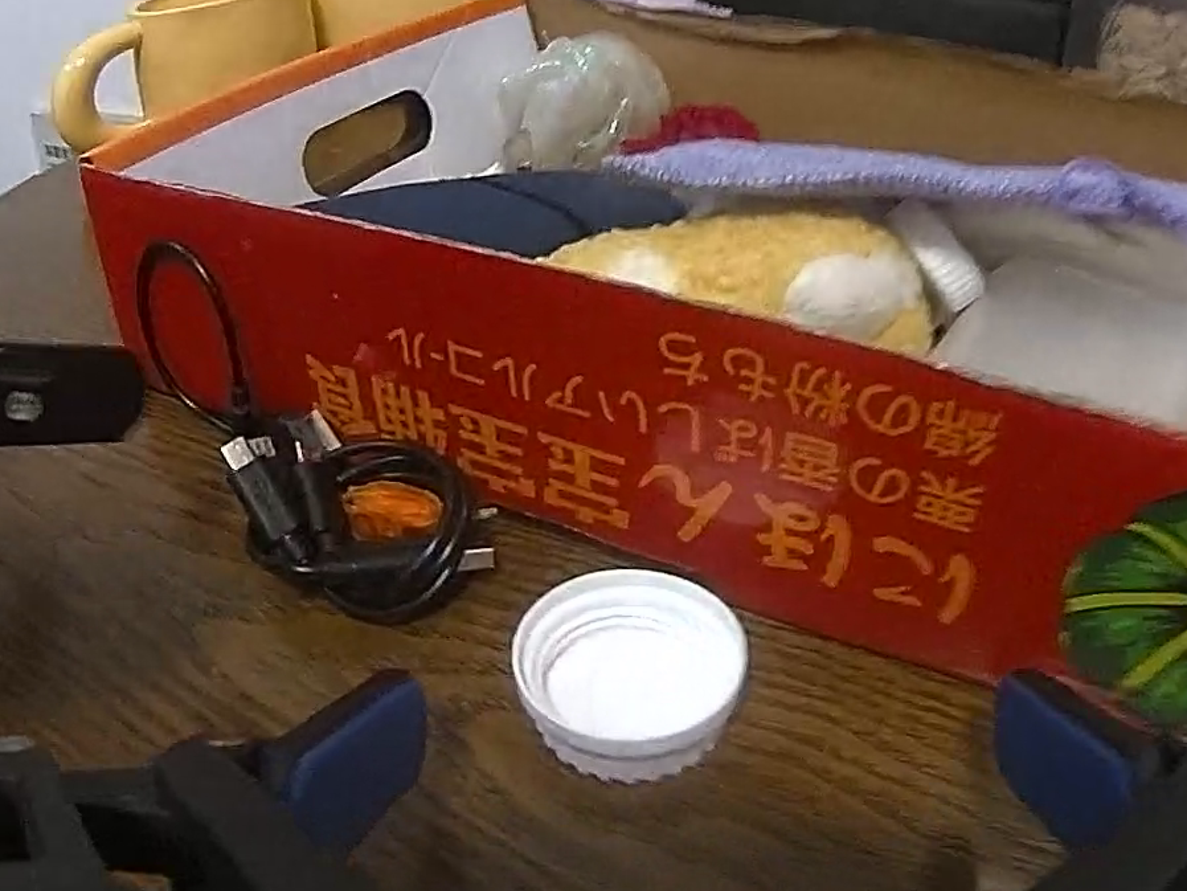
<question>Suppose the picture is mirrored top-to-bottom. Is the yellow plush then to the right or left of the white bottle cap @ (625, 662)? Format: JSON</question>
<answer>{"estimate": "right"}</answer>
<question>Which direction, right or left from the camera's perspective, does the yellow plush travel if someone pushes it directly toward the white bottle cap @ (625, 662)? Format: JSON</question>
<answer>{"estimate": "left"}</answer>
